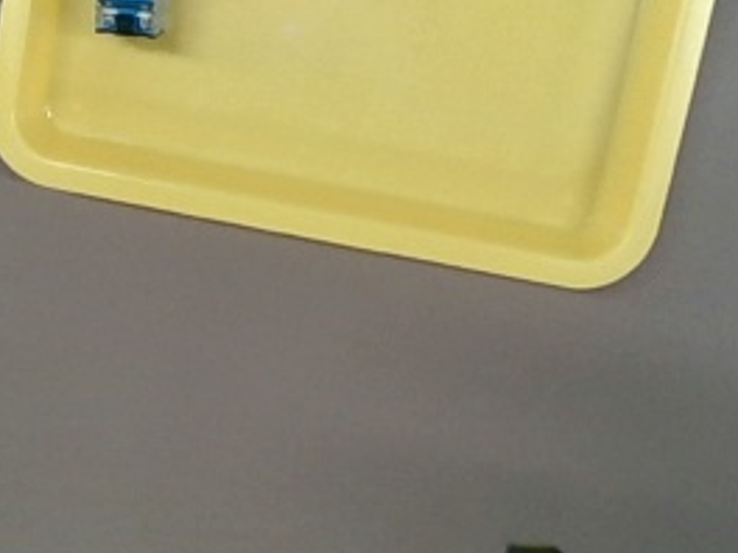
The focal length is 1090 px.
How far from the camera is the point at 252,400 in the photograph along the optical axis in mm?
576

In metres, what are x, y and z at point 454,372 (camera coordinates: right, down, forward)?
(0.043, 0.049, 0.579)

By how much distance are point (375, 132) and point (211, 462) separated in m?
0.196

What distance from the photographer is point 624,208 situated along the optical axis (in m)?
0.545

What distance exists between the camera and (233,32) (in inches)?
20.98

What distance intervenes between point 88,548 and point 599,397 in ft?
0.935

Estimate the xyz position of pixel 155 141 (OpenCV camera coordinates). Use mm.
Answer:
(-110, -69, 543)

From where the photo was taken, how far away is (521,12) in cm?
53.9

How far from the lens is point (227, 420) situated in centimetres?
57.8

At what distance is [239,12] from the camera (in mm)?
531

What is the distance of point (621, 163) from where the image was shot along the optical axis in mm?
549

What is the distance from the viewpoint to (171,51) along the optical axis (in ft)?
1.749

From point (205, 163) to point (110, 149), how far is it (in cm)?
4.9

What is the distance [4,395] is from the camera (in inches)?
22.38

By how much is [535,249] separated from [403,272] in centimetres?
6.8

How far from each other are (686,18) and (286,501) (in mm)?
320

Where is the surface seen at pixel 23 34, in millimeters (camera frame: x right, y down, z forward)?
(-166, -116, 500)

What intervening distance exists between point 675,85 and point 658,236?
8.1 centimetres
